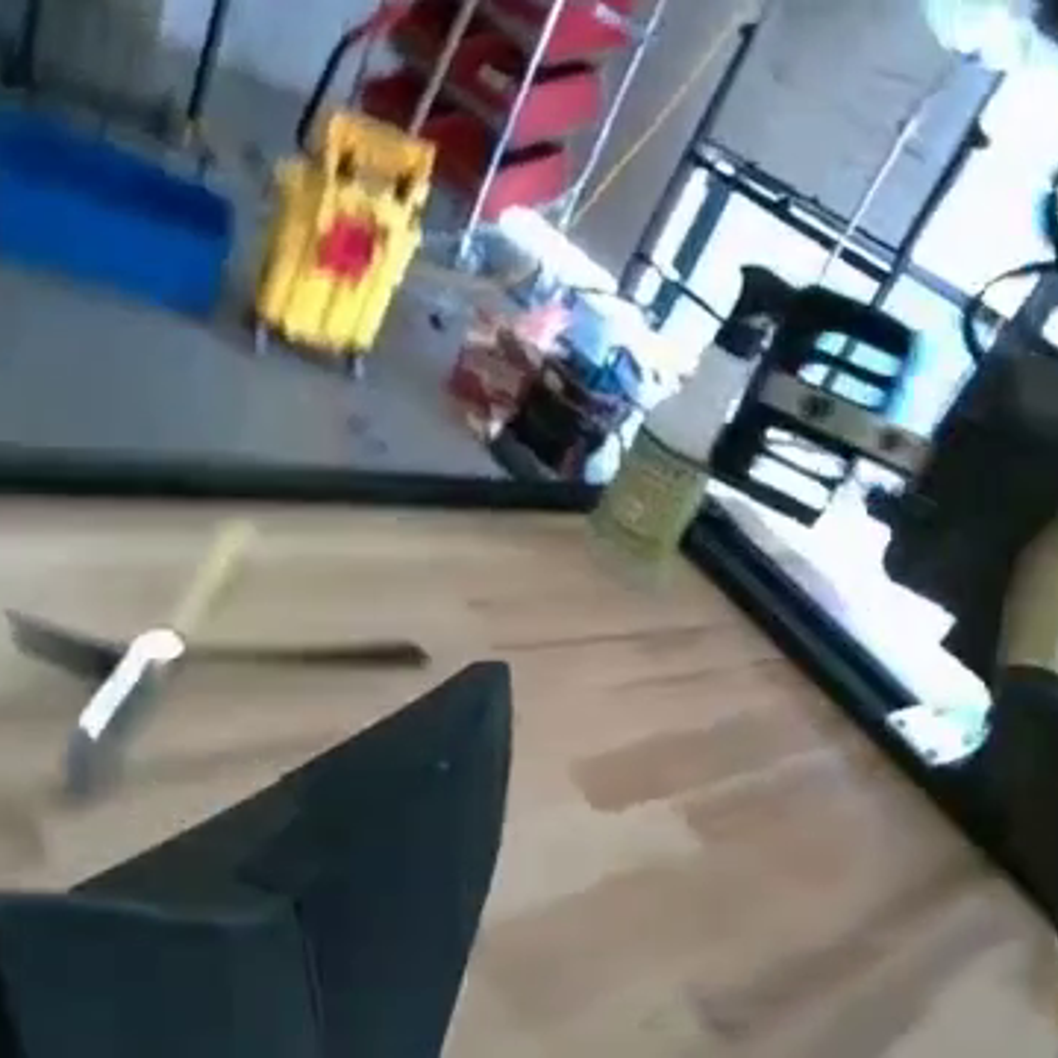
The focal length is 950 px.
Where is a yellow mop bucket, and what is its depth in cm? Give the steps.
Location: (354, 192)
Edges: (306, 348), (374, 123)
Apparent span = √((374 - 306)² + (348 - 123)²) = 235 px
Real span ≈ 64.1 cm
Distance from the camera = focal length × real span / apparent span = 950 × 64.1 / 235 = 259.1 cm
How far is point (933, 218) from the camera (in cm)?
347.6
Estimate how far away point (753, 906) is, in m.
0.514
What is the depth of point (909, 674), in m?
0.807
